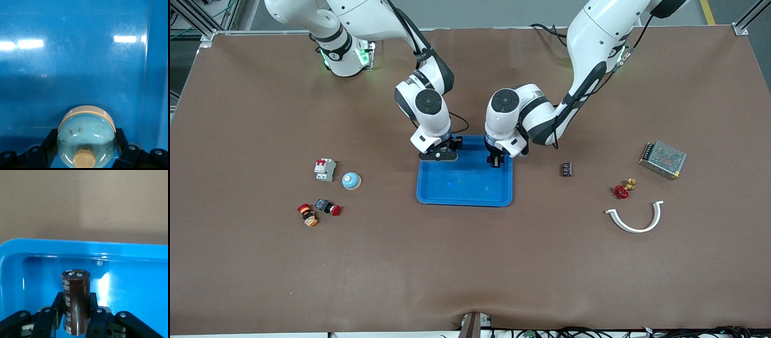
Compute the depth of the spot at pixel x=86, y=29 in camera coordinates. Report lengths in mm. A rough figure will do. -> 147
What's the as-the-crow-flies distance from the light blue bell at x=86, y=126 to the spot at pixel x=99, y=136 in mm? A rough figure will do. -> 15
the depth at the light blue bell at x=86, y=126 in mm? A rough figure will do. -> 121
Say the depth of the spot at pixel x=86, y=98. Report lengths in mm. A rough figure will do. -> 160
